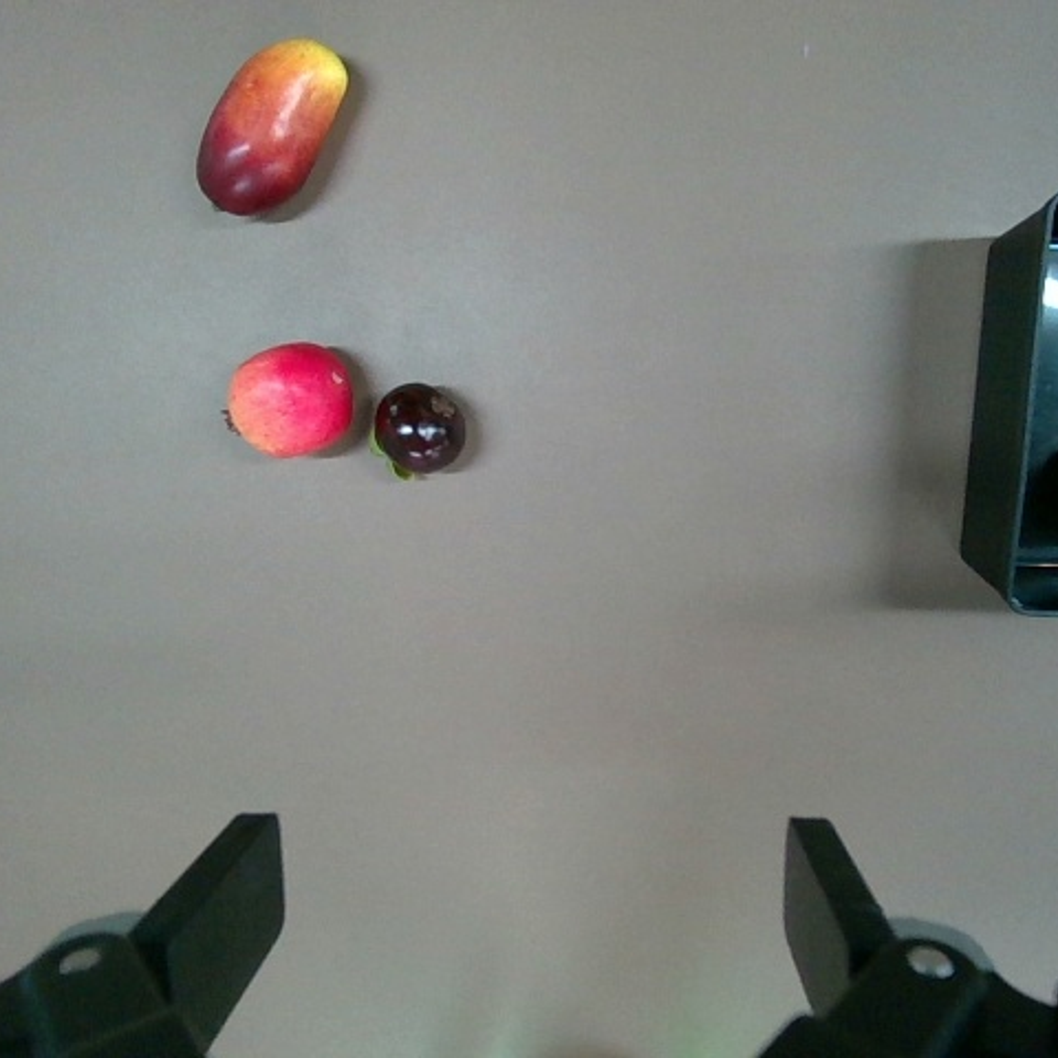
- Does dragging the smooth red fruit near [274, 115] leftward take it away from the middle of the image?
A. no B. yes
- B.
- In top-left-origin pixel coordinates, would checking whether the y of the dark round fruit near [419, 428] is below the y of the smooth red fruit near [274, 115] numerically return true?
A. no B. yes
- A.
